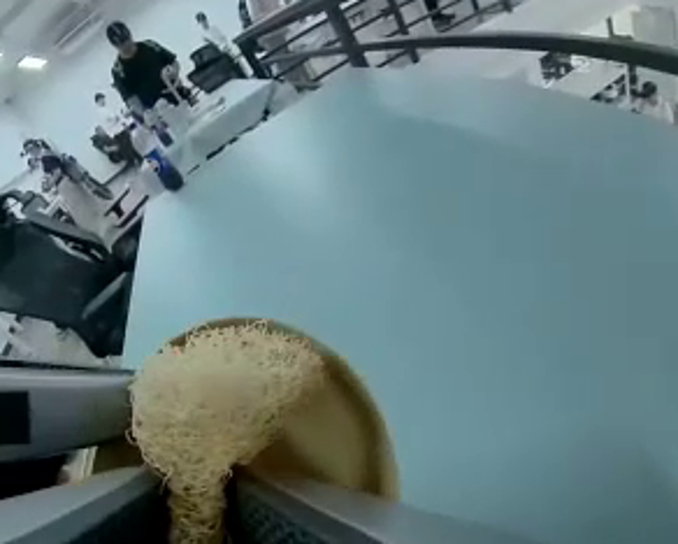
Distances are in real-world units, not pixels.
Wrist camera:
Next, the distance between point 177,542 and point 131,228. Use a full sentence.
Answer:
A straight line from point 177,542 to point 131,228 would be 177.9 centimeters long.
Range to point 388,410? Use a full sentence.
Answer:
In this image, the depth of point 388,410 is roughly 29.2 centimeters.
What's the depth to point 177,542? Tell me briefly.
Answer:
The range from the camera to point 177,542 is 8.3 centimeters.
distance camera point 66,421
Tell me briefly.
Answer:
The camera is separated from point 66,421 by 9.2 centimeters.
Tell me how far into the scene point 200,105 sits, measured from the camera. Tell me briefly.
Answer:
The camera sees point 200,105 at a depth of 209.7 centimeters.
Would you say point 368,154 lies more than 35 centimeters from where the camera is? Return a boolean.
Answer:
true
